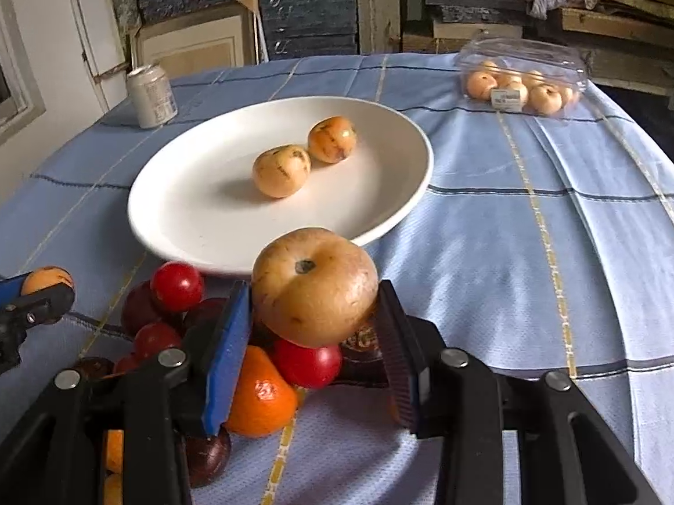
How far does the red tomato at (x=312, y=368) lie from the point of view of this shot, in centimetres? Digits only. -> 14.7
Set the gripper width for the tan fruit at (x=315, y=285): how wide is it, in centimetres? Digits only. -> 4.1
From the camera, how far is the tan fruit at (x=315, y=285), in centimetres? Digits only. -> 10.6
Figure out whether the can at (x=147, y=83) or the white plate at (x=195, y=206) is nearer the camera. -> white plate
